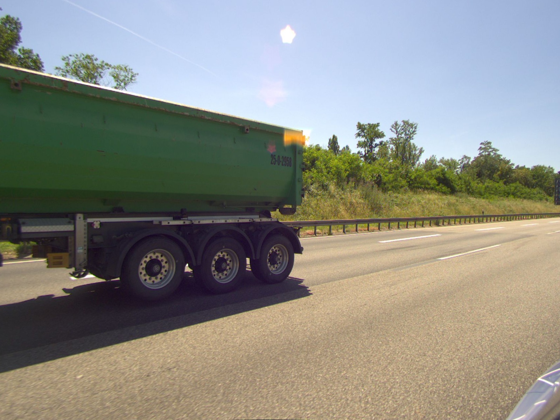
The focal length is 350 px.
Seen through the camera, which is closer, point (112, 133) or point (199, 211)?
point (112, 133)

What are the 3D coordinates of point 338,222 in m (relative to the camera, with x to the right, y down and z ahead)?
(3.46, 0.70, 20.63)

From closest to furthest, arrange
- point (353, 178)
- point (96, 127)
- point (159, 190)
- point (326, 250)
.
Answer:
point (96, 127) → point (159, 190) → point (326, 250) → point (353, 178)

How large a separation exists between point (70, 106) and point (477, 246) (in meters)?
13.8

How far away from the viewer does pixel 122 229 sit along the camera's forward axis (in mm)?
5344

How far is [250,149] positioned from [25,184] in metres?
3.59

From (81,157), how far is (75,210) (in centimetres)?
94

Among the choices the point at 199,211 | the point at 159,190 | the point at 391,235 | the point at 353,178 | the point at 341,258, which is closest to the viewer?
the point at 159,190

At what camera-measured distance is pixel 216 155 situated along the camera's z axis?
19.8 ft

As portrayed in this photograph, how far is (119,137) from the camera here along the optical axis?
4.92 m

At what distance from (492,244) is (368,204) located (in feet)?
49.3

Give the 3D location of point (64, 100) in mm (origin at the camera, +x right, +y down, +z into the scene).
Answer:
(-2852, -1400, 4514)

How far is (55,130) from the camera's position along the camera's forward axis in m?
4.39

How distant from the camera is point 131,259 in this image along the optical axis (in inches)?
235

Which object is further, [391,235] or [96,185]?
[391,235]

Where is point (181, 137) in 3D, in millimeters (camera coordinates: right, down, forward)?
(-1609, -1143, 5629)

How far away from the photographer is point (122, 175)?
16.6 feet

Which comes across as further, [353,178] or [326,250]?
[353,178]

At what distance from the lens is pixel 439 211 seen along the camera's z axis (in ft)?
113

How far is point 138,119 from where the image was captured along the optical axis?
518cm

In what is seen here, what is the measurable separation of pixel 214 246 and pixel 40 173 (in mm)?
2876

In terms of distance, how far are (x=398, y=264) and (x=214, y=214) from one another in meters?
5.22

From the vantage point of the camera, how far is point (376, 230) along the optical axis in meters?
21.4
